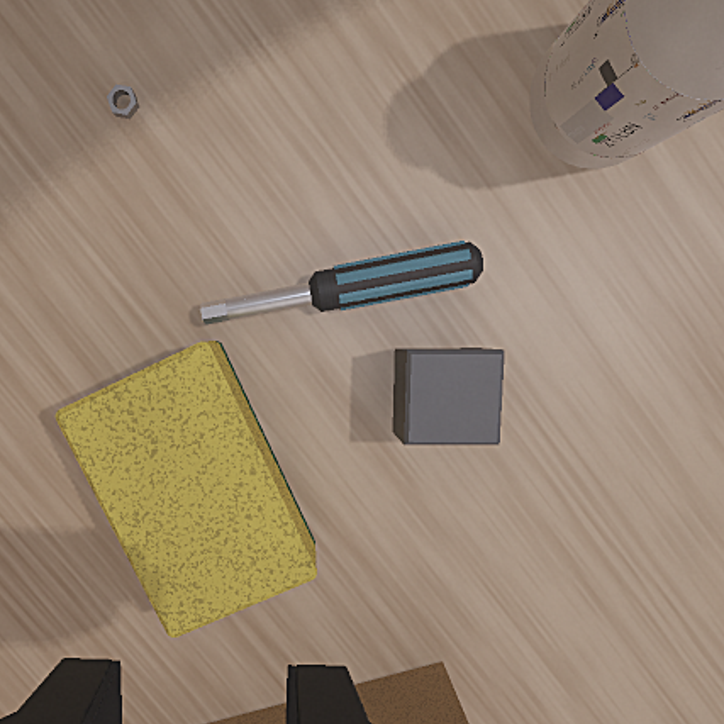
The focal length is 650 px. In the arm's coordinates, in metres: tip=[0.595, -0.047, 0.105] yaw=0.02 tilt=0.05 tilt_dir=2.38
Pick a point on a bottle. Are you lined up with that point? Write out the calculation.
Bottle: pixel (641, 63)
Where the gripper would land: (254, 514)
Gap right in the picture ≈ 0.099 m
Gap up in the picture ≈ 0.134 m
Picture right, in the arm's axes = (cos(yaw), sin(yaw)) = (cos(0.02), sin(0.02)) = (1.000, 0.020)
Picture up, in the arm's axes = (-sin(yaw), cos(yaw)) = (-0.020, 1.000)
Move = gap right * picture right + gap up * picture up = 0.099 * (1.000, 0.020) + 0.134 * (-0.020, 1.000) = (0.096, 0.136) m
Target = tip + move = (0.595, -0.047) + (0.096, 0.136) = (0.691, 0.089) m
Length of the move = sqrt(0.096^2 + 0.136^2) = 0.166 m
Lined up (within 0.02 m)? 0.166 >= 0.02, so no
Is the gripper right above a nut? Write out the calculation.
Nut: pixel (114, 99)
Where the gripper would land: (254, 514)
Gap right in the picture ≈ -0.058 m
Gap up in the picture ≈ 0.146 m
Picture right, in the arm's axes = (cos(yaw), sin(yaw)) = (cos(0.02), sin(0.02)) = (1.000, 0.020)
Picture up, in the arm's axes = (-sin(yaw), cos(yaw)) = (-0.020, 1.000)
Move = gap right * picture right + gap up * picture up = -0.058 * (1.000, 0.020) + 0.146 * (-0.020, 1.000) = (-0.061, 0.145) m
Target = tip + move = (0.595, -0.047) + (-0.061, 0.145) = (0.534, 0.098) m
Length of the move = sqrt((-0.061)^2 + 0.145^2) = 0.157 m
Lined up (within 0.02 m)? 0.157 >= 0.02, so no
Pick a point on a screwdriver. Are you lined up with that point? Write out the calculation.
Screwdriver: pixel (362, 284)
Where the gripper would land: (254, 514)
Gap right in the picture ≈ 0.035 m
Gap up in the picture ≈ 0.081 m
Picture right, in the arm's axes = (cos(yaw), sin(yaw)) = (cos(0.02), sin(0.02)) = (1.000, 0.020)
Picture up, in the arm's axes = (-sin(yaw), cos(yaw)) = (-0.020, 1.000)
Move = gap right * picture right + gap up * picture up = 0.035 * (1.000, 0.020) + 0.081 * (-0.020, 1.000) = (0.033, 0.082) m
Target = tip + move = (0.595, -0.047) + (0.033, 0.082) = (0.628, 0.035) m
Length of the move = sqrt(0.033^2 + 0.082^2) = 0.088 m
Lined up (within 0.02 m)? 0.088 >= 0.02, so no
